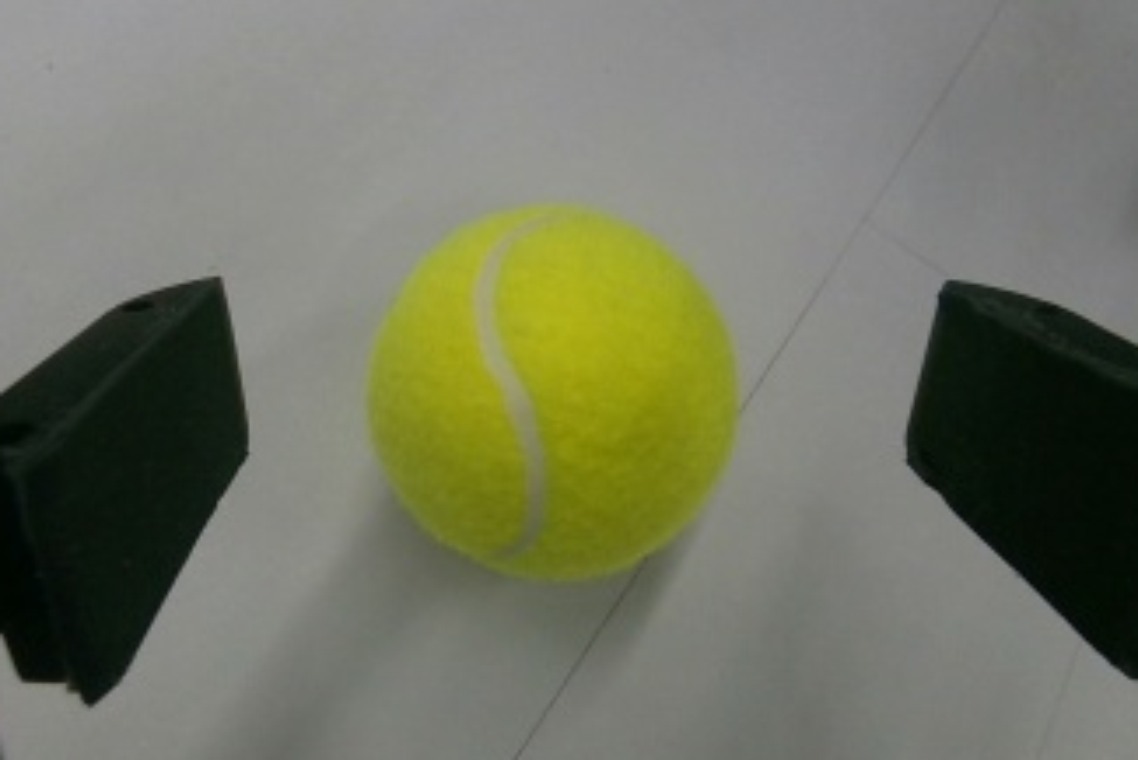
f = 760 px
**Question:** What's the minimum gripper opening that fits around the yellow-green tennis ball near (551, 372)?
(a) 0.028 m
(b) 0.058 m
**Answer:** (b)

